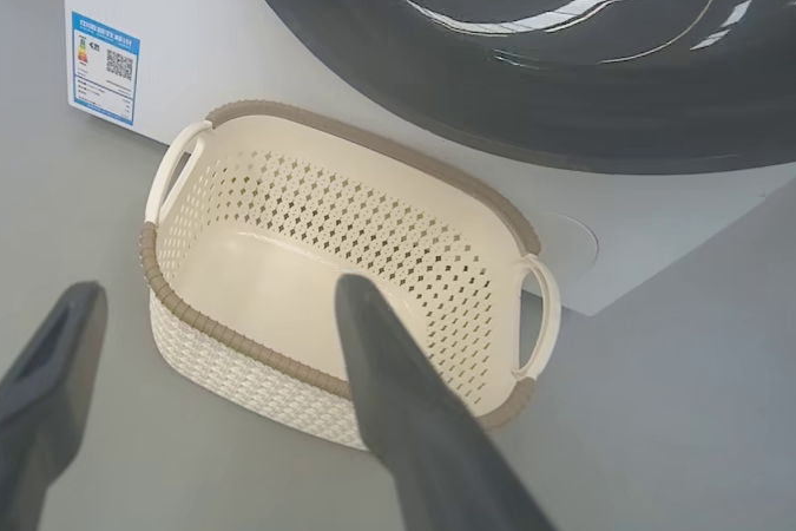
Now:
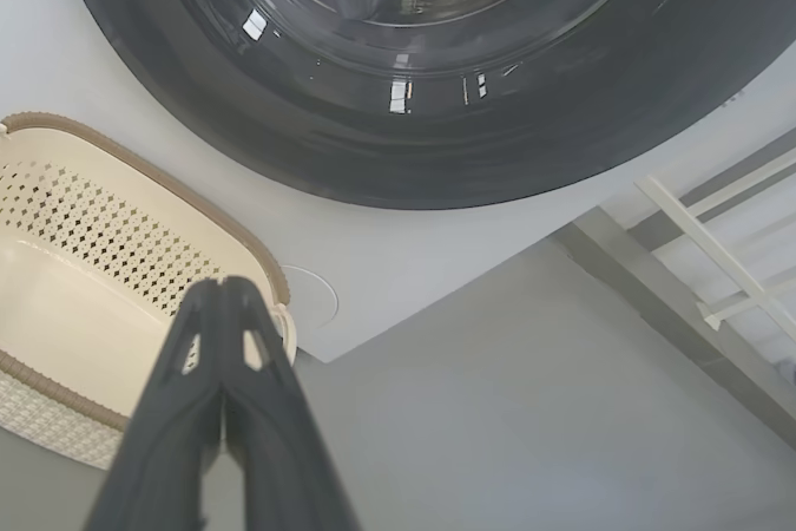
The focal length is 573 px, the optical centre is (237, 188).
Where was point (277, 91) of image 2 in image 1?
[487, 16]
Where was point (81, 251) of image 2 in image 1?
[299, 233]
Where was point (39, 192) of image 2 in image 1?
[250, 182]
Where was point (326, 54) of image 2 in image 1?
out of view
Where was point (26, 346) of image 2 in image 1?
[267, 331]
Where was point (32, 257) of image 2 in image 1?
[254, 246]
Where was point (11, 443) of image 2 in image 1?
[270, 426]
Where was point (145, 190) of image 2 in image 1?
[355, 159]
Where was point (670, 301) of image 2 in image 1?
out of view
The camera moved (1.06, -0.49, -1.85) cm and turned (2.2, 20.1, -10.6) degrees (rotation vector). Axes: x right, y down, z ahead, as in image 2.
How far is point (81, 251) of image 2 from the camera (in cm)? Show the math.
Same point in image 1: (299, 233)
Lens distortion: small
With the camera's turn undone = (299, 233) rotated by (-2.2, -20.1, 10.6) degrees = (84, 249)
Parallax in x = 84 - 81 = 3 px, too small to triangulate
Estimated depth ≈ 55.0 cm
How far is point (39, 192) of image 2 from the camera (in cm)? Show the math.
Same point in image 1: (250, 182)
Lens distortion: small
With the camera's turn undone = (250, 182) rotated by (-2.2, -20.1, 10.6) degrees = (42, 188)
Parallax in y = 188 - 192 = -4 px, too small to triangulate
Estimated depth ≈ 50.9 cm
